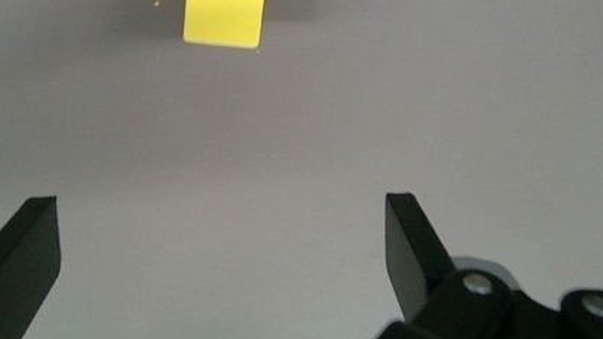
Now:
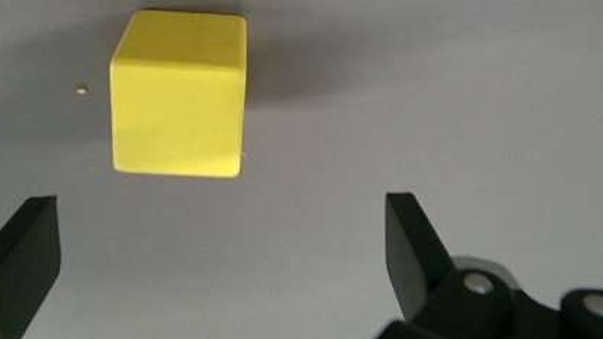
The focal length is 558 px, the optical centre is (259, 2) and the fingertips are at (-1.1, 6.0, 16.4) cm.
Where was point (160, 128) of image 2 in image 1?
[213, 13]
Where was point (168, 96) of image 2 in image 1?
out of view
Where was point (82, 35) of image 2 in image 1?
out of view
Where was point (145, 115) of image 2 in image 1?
[205, 4]
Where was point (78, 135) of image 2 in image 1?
[153, 32]
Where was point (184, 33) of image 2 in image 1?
out of view
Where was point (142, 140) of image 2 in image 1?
[202, 20]
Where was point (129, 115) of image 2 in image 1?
[195, 4]
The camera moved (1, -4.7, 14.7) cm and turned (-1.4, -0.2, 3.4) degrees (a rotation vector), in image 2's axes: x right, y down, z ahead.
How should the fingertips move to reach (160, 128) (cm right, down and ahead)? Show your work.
Same point in image 1: (213, 13)
Lens distortion: small
With the camera's turn undone = (213, 13) rotated by (1.4, 0.2, -3.4) degrees = (215, 2)
Shift in y = 2 - 128 = -126 px
Pixels from centre = 2 - 2 = 0 px
Depth = (focal length * move down - pixels from centre * move ahead) / shift = (558 * (-4.7) - 0 * 14.7) / (-126) = (-2622.6 - 0) / (-126) = -2622.6 / (-126) = 20.8 cm
Right of the camera = (x - centre x) * depth / focal length = (160 - 259) * 20.8 / 558 = -3.7 cm
Down from the camera = (y - centre y) * depth / focal length = (128 - 2) * 20.8 / 558 = 4.7 cm
From the fingertips = (right, down, depth) - fingertips = (-3.7, 4.7, 20.8) - (-1.1, 6.0, 16.4) = (-2.6, -1.3, 4.4) cm
If I closed now, would that point be between the fingertips? no
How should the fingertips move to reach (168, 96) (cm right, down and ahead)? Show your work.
Same point in image 1: out of view, so can't triangulate
Depth ≈ 20.7 cm
Right of the camera = (x - centre x) * depth / focal length = (168 - 259) * 20.7 / 558 = -3.4 cm
Down from the camera = (y - centre y) * depth / focal length = (96 - 2) * 20.7 / 558 = 3.5 cm
From the fingertips = (right, down, depth) - fingertips = (-3.4, 3.5, 20.7) - (-1.1, 6.0, 16.4) = (-2.3, -2.5, 4.3) cm
If I closed now, would that point be between the fingertips? no
